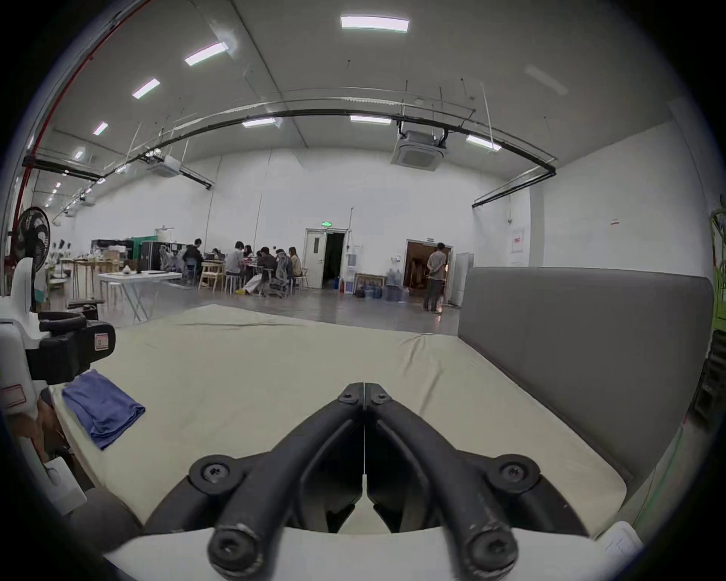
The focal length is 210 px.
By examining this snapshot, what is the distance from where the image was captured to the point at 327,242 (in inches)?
284.77

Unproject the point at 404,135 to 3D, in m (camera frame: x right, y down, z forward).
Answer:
(0.775, -2.927, 3.327)

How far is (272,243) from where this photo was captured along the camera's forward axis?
707.5 centimetres

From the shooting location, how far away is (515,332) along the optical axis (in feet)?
2.606

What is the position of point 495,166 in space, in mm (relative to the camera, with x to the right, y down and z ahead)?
(4779, -4503, 5962)

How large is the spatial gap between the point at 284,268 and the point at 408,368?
15.145ft

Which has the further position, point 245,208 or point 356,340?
point 245,208

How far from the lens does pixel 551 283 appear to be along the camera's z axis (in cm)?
60.7

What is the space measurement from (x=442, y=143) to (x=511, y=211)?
5474mm

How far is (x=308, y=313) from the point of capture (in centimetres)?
391.1

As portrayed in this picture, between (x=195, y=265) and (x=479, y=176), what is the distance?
9.961 metres

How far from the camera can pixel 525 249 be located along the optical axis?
19.630 feet

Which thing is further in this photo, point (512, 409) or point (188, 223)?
point (188, 223)

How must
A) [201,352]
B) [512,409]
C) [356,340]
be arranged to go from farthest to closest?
1. [356,340]
2. [201,352]
3. [512,409]

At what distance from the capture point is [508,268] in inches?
35.90

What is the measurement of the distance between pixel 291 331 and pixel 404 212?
6.744 meters

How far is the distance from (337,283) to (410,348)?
6.671m

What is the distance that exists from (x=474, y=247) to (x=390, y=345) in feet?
23.978

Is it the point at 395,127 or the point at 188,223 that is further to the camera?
the point at 188,223

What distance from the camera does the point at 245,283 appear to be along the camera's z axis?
15.926ft

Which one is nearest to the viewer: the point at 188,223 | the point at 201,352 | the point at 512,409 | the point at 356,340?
the point at 512,409

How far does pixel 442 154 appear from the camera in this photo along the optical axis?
3.433 m

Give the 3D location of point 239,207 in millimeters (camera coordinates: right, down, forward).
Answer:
(-4693, -3146, 6900)
